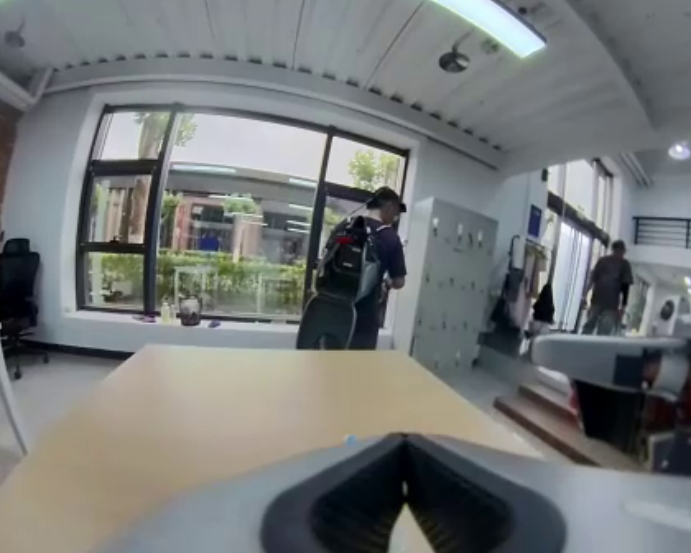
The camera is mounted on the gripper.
Input: For this image, is the camera closer to the point at column 296, row 137 or not, when compared with the point at column 581, row 190? Return a boolean.
Output: True
Input: Which sits further from the lens, the point at column 329, row 346 or the point at column 234, row 318?
Output: The point at column 234, row 318
Input: Range to the point at column 412, row 280, in feet?
Output: 7.4 ft
Input: What depth would a depth sensor at the camera report for the point at column 515, row 239, in feet?
Output: 8.4 ft
Input: the camera and the point at column 384, row 176 more than 5 ft apart? Return a boolean.
Output: True
Input: If you stretched a string from the point at column 296, row 137 straight to the point at column 412, row 280, how long would it be, in feet?
Output: 6.1 ft
Input: How far do you reckon the point at column 234, row 318 is from the point at column 515, row 239, in feet?
Output: 10.7 ft
